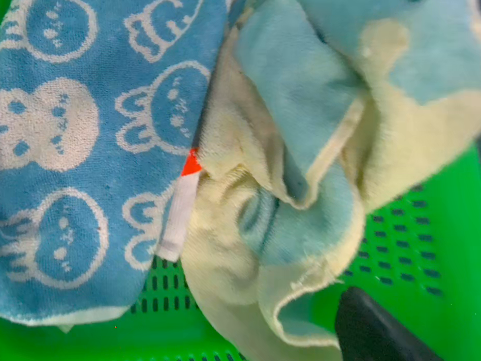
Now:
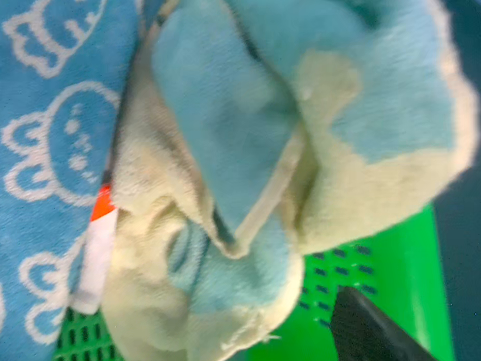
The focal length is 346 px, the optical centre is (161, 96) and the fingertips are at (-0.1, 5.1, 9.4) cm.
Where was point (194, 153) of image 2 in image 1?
[271, 112]
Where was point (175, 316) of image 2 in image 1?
[243, 276]
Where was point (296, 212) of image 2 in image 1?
[358, 170]
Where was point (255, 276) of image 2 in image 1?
[322, 221]
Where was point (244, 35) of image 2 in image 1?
[313, 25]
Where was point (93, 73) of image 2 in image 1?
[191, 55]
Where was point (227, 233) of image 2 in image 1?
[297, 181]
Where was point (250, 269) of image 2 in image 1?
[317, 217]
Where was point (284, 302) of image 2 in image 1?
[349, 243]
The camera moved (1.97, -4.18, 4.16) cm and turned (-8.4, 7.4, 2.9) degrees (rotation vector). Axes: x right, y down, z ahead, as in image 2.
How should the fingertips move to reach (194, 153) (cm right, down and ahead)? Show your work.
Match in image 1: (271, 112)
Lens distortion: small
With the camera's turn undone = (271, 112) rotated by (8.4, -7.4, -2.9) degrees = (223, 57)
Disparity in y = 57 - 153 = -96 px
Pixels from centre = 57 - 96 = -39 px
Depth = (focal length * move down - pixels from centre * move ahead) / disparity = (346 * (-4.18) - (-39) * 4.16) / (-96) = (-1446.28 - (-162.24)) / (-96) = -1284.04 / (-96) = 13.4 cm
Right of the camera ~ 1.3 cm
Down from the camera ~ 2.0 cm
From the fingertips = (right, down, depth) - fingertips = (1.3, 2.0, 13.4) - (-0.1, 5.1, 9.4) = (1.4, -3.1, 4.0) cm
Between the fingers? no
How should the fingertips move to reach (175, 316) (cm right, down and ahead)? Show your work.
Match in image 1: (243, 276)
Lens distortion: small
With the camera's turn undone = (243, 276) rotated by (8.4, -7.4, -2.9) degrees = (200, 210)
Disparity in y = 210 - 316 = -106 px
Pixels from centre = 210 - 96 = 114 px
Depth = (focal length * move down - pixels from centre * move ahead) / disparity = (346 * (-4.18) - 114 * 4.16) / (-106) = (-1446.28 - 474.24) / (-106) = -1920.52 / (-106) = 18.1 cm
Right of the camera ~ 0.7 cm
Down from the camera ~ 10.7 cm
From the fingertips = (right, down, depth) - fingertips = (0.7, 10.7, 18.1) - (-0.1, 5.1, 9.4) = (0.8, 5.6, 8.7) cm
Between the fingers? no
